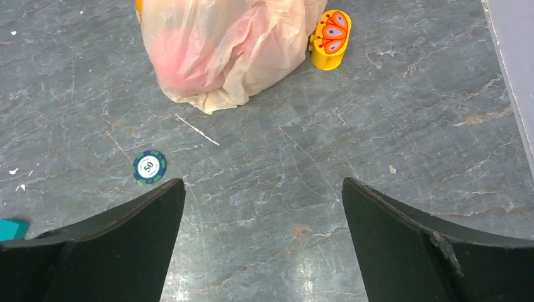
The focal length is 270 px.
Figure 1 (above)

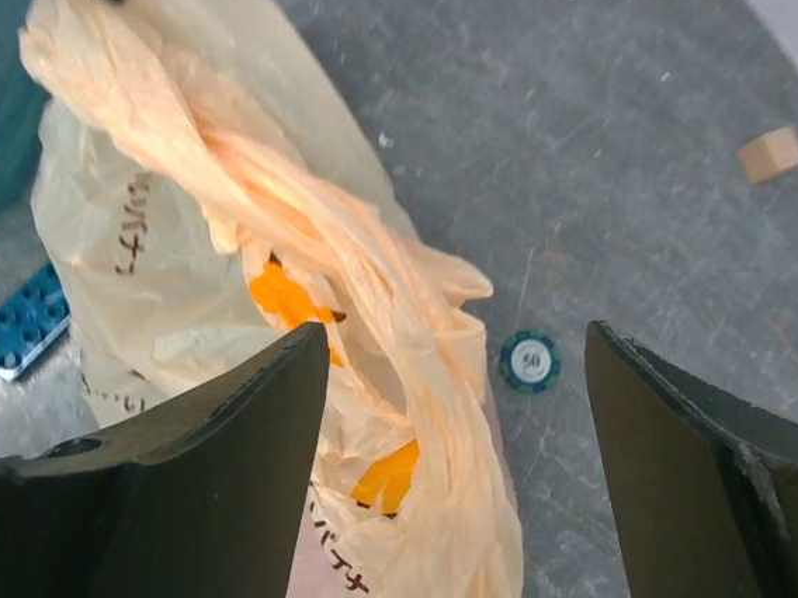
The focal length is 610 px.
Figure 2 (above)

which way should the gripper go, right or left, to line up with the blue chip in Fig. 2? right
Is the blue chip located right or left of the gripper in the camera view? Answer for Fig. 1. left
